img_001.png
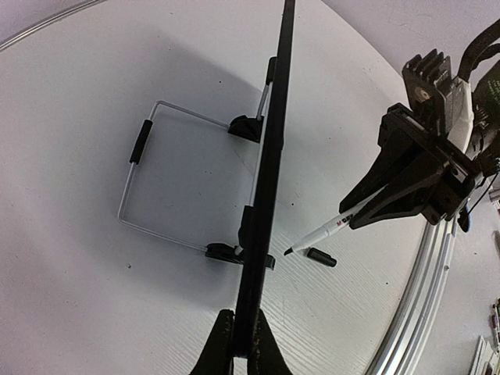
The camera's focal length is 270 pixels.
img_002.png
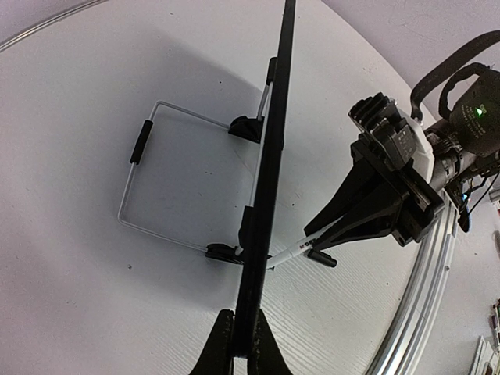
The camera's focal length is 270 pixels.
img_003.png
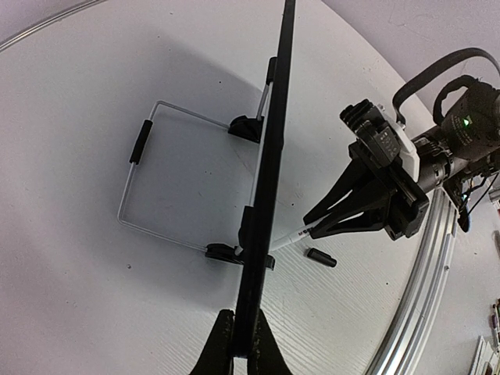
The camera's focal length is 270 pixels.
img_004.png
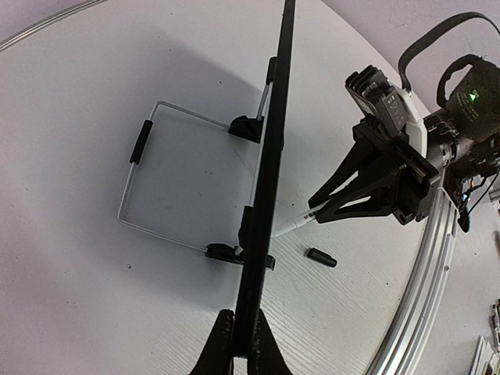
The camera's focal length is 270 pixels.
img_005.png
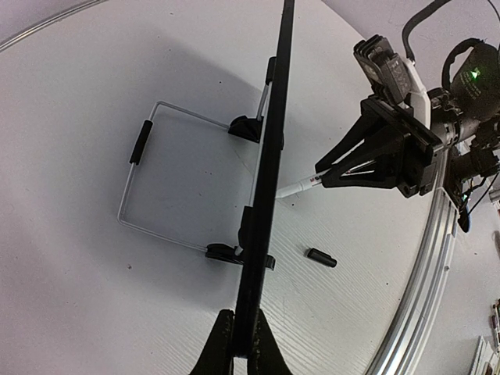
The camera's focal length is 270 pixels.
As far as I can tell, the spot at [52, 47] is 28.7 cm from the camera.
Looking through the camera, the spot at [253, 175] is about 32.7 cm away.
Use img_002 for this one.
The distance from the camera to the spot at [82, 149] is 26.1 cm.
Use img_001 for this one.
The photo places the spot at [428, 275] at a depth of 37.4 cm.
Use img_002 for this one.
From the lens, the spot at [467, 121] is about 16.5 cm away.
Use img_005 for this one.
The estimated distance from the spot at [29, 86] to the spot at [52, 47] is 7.7 cm.
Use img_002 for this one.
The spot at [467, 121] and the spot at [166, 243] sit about 30.7 cm from each other.
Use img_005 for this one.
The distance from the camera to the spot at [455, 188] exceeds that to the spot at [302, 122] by 10.1 cm.
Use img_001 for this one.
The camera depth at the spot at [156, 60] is 33.9 cm.
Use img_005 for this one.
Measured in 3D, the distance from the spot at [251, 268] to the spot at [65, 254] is 23.9 cm.
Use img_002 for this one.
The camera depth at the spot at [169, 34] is 36.7 cm.
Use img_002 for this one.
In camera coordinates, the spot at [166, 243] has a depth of 26.2 cm.
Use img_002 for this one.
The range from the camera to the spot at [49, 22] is 30.1 cm.
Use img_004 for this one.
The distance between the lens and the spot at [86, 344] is 19.4 cm.
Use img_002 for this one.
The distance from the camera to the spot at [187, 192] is 29.0 cm.
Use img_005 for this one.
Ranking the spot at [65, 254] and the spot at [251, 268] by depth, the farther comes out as the spot at [65, 254].
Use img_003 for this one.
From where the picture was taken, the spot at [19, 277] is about 19.0 cm away.
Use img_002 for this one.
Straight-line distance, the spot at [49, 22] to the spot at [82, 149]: 26.9 cm.
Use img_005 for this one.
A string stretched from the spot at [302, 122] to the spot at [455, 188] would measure 43.9 cm.
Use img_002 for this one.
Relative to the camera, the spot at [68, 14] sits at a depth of 31.8 cm.
